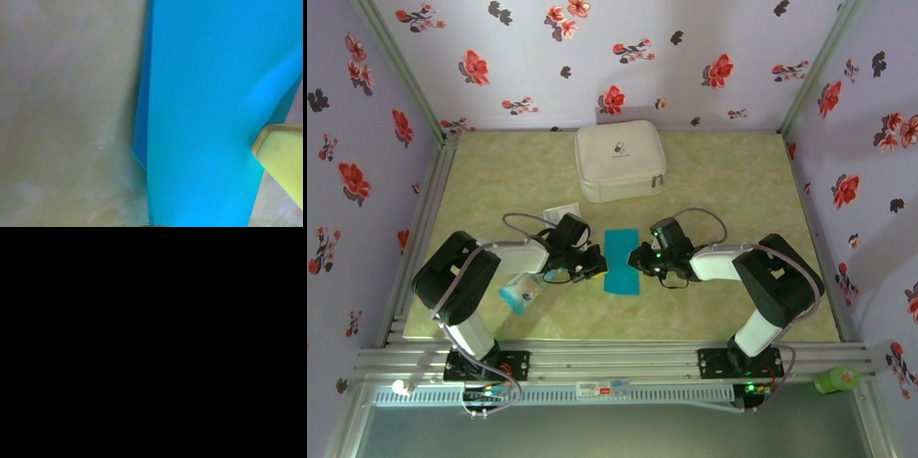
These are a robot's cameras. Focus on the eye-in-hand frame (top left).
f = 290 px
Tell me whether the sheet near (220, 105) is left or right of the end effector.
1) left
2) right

2) right

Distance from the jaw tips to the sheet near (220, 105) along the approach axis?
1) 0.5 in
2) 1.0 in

2) 1.0 in

